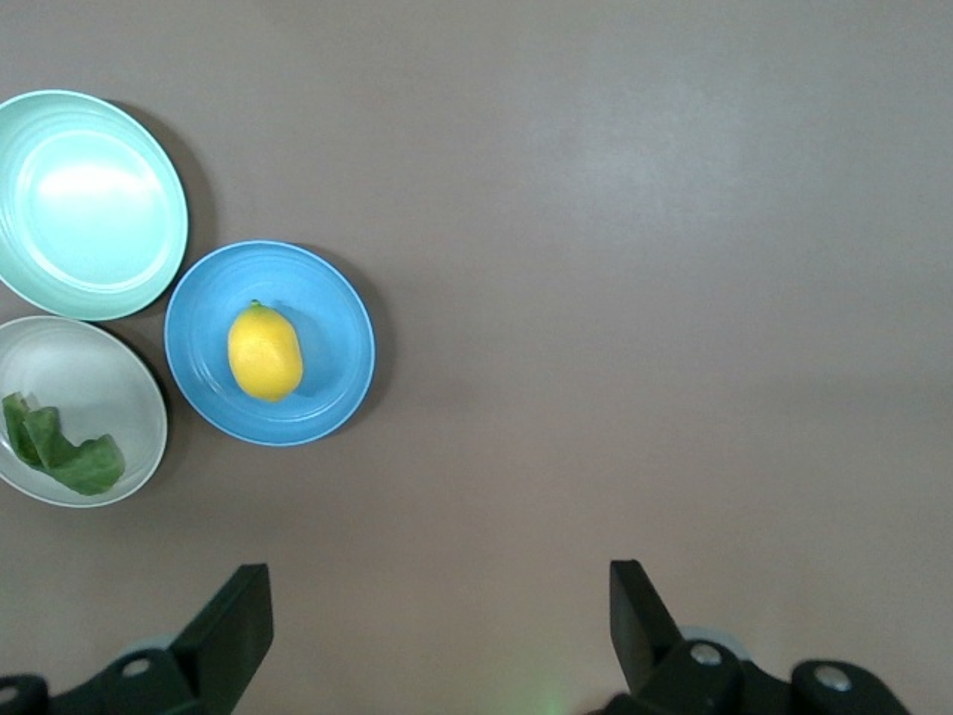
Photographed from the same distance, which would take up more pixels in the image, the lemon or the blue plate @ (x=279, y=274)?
the blue plate

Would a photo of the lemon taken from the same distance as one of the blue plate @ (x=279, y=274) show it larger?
no

